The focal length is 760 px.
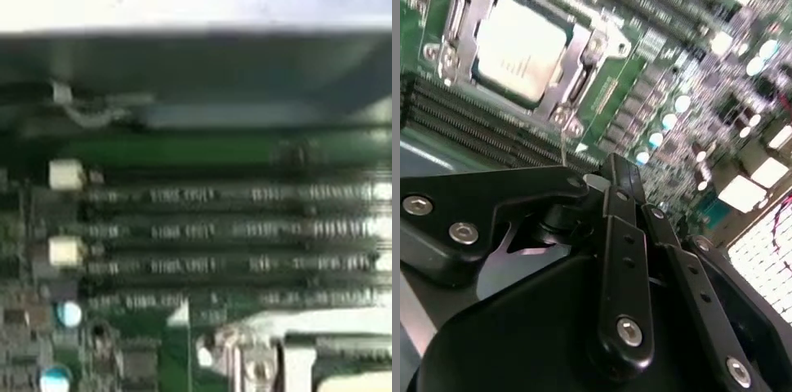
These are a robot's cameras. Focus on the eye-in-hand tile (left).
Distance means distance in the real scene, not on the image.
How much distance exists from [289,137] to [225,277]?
0.046m

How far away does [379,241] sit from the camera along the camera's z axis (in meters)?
0.232

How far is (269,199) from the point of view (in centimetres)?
22.8

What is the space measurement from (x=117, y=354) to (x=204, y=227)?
0.144 ft

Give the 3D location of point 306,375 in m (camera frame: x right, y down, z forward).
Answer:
(0.030, 0.050, 0.222)

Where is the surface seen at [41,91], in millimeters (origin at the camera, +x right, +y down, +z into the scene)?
(-35, -24, 170)

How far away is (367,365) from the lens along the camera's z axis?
0.738 ft

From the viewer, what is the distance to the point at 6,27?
72 mm

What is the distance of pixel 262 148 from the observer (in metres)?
0.229

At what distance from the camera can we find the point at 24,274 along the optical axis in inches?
8.60

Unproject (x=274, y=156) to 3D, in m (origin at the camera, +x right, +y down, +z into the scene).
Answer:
(0.022, -0.012, 0.229)

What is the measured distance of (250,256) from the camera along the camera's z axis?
0.227 meters

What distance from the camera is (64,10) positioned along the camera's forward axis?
0.073m

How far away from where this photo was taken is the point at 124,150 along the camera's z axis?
0.733 ft

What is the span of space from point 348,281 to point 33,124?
102 mm
